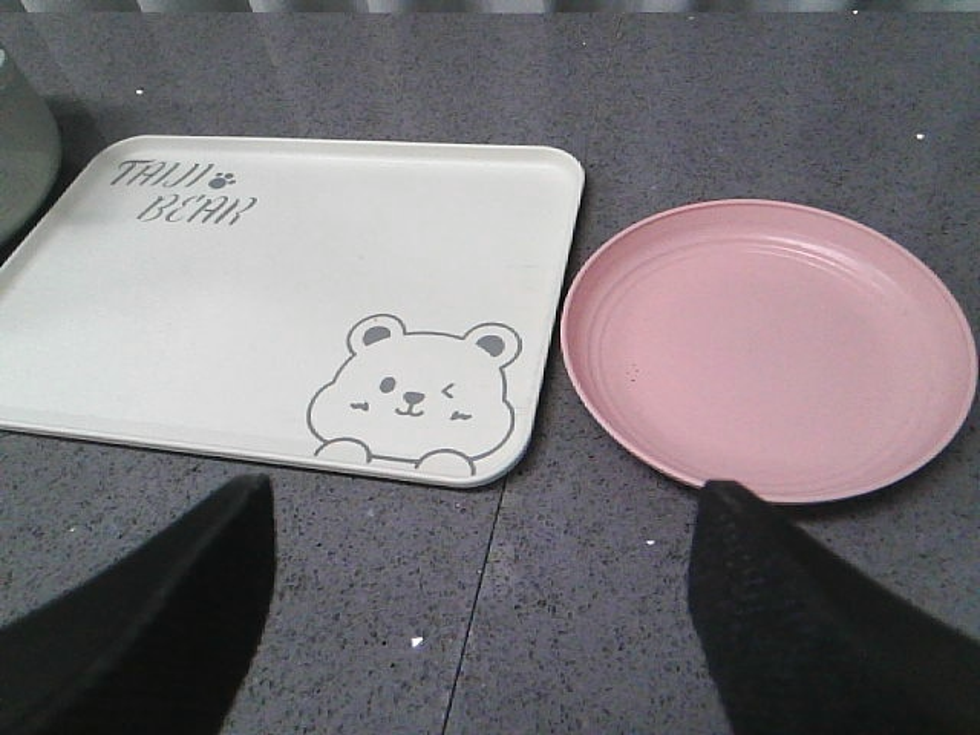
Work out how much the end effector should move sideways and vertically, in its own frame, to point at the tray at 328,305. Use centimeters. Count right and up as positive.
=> (-9.5, -7.3)
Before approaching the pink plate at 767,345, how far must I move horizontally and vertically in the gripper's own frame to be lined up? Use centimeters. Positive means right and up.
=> (15.1, -7.5)
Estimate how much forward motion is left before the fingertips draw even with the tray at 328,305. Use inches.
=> 13.5
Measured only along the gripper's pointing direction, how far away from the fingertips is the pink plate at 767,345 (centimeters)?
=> 27.7
